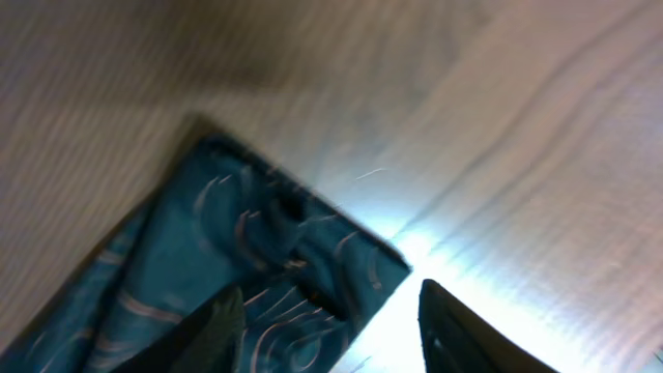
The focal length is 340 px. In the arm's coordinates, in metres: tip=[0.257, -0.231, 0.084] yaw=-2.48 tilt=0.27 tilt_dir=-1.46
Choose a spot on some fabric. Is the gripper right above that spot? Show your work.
Fabric: pixel (233, 229)
Where the gripper would land: (304, 214)
Offset right in the picture ≈ -0.039 m
Offset up in the picture ≈ -0.008 m
Picture right, in the arm's axes = (cos(yaw), sin(yaw)) = (cos(-2.48), sin(-2.48)) = (-0.789, -0.614)
Picture up, in the arm's axes = (-sin(yaw), cos(yaw)) = (0.614, -0.789)
Move = offset right × picture right + offset up × picture up = -0.039 × (-0.789, -0.614) + (-0.008) × (0.614, -0.789) = (0.026, 0.030) m
New position = tip + move = (0.257, -0.231) + (0.026, 0.030) = (0.283, -0.201) m
Length of the move = √(0.026² + 0.030²) = 0.040 m
Lined up (within 0.02 m)? 0.040 ≥ 0.02, so no
